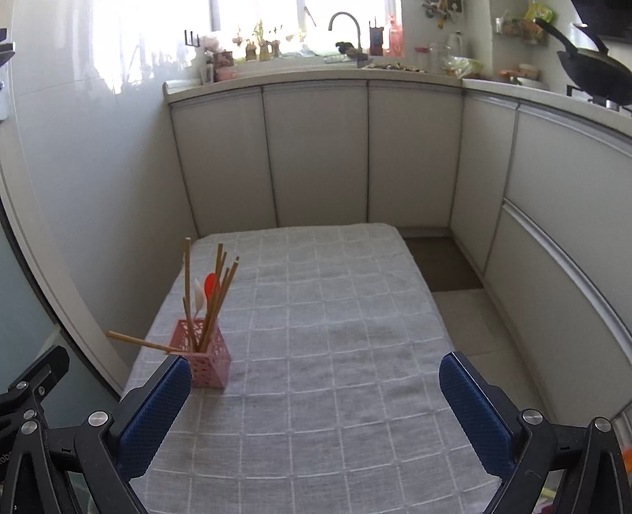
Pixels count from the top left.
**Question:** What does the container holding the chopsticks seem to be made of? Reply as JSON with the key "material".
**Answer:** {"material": "plastic"}

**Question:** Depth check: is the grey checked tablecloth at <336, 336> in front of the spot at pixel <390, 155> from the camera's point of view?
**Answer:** yes

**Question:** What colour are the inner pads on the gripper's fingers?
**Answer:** Dark blue

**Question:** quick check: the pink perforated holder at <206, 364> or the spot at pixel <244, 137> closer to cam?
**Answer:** the pink perforated holder at <206, 364>

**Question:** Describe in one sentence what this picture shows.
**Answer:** Two gripper arms reach over a cloth-covered table holding a container of chopsticks and spoons, in a kitchen with pale cabinets, a window and a pan on the stove.

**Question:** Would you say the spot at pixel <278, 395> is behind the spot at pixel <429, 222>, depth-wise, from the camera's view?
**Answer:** no

